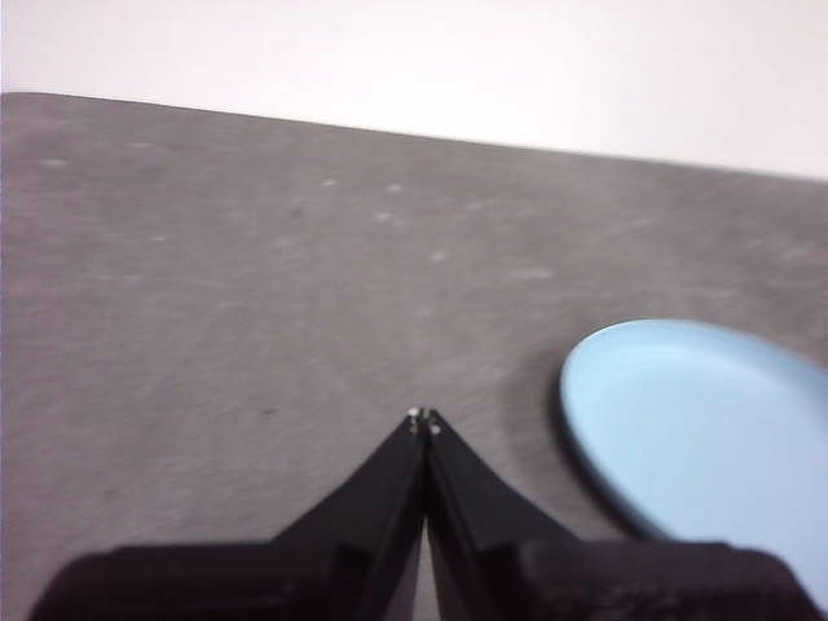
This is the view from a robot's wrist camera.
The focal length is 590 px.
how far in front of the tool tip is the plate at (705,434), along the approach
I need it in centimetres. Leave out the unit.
16.9
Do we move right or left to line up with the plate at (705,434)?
right
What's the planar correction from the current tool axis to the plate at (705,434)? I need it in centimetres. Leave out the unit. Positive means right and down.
(15.7, 10.7)
